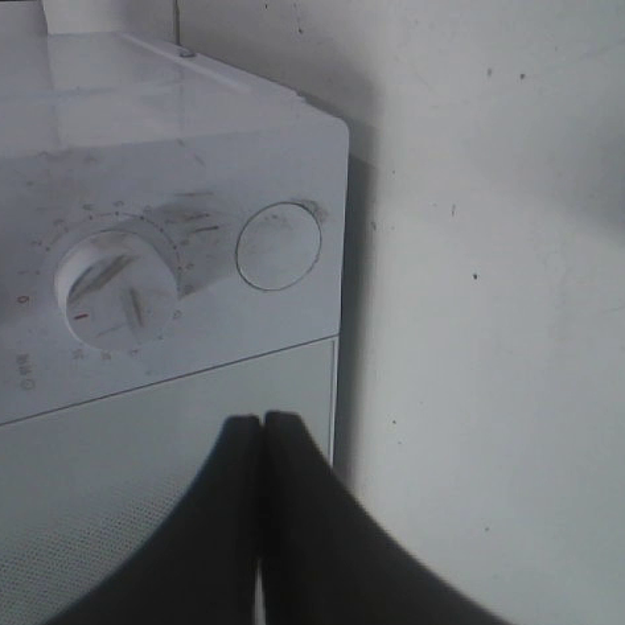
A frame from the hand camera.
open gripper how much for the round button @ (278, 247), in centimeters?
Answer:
3.4 centimeters
